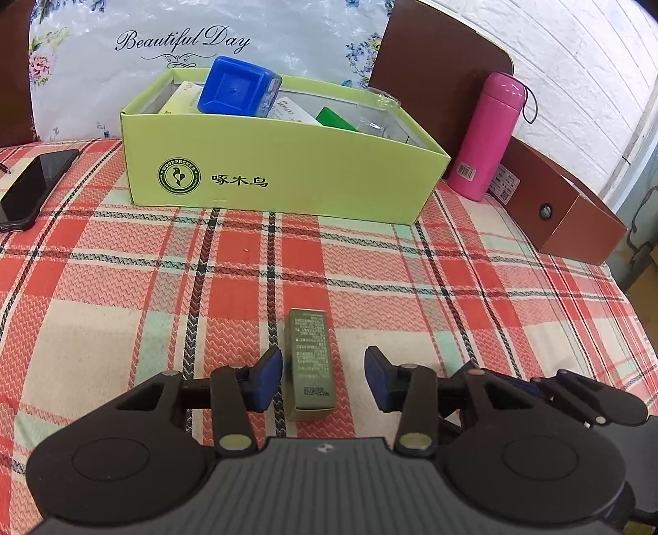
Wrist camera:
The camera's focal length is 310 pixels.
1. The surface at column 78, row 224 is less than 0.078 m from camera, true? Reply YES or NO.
NO
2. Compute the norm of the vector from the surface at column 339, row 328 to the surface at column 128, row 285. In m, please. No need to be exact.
around 0.15 m
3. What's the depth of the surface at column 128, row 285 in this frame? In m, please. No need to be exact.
around 0.18 m
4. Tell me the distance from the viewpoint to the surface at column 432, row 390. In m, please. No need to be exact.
around 0.08 m
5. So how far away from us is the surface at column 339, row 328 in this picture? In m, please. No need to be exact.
around 0.20 m
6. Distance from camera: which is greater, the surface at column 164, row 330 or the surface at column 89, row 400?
the surface at column 164, row 330
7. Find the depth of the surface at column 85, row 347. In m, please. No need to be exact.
around 0.14 m
